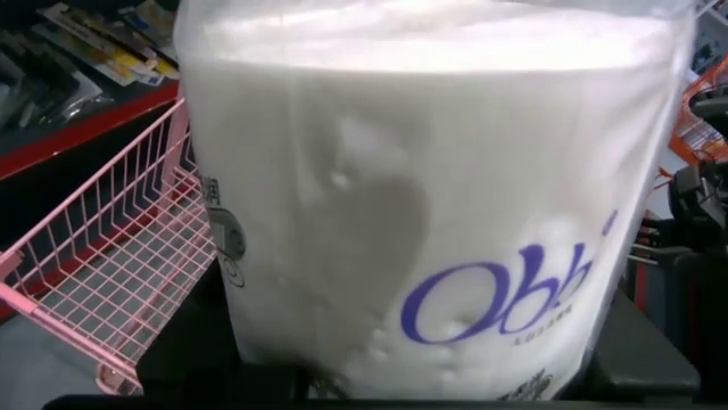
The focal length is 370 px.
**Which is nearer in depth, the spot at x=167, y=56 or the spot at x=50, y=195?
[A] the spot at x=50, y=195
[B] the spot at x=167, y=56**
A

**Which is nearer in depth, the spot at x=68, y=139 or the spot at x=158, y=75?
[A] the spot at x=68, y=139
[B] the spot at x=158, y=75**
A

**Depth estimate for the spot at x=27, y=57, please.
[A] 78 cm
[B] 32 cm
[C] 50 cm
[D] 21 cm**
A

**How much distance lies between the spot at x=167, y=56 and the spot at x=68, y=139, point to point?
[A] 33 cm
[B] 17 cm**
A

